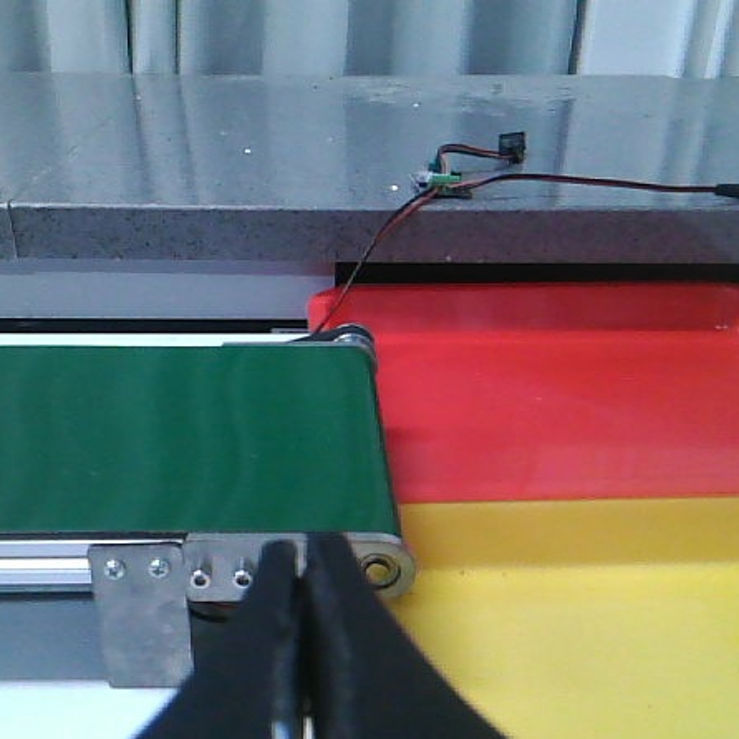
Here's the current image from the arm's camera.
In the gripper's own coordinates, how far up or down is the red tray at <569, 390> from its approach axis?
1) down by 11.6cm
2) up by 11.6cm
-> 1
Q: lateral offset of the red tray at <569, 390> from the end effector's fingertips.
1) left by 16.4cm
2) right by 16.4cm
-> 2
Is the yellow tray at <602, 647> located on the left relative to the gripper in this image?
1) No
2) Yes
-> 1
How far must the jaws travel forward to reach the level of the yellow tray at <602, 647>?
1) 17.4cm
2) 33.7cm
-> 1
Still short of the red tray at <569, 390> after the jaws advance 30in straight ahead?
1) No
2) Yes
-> 1
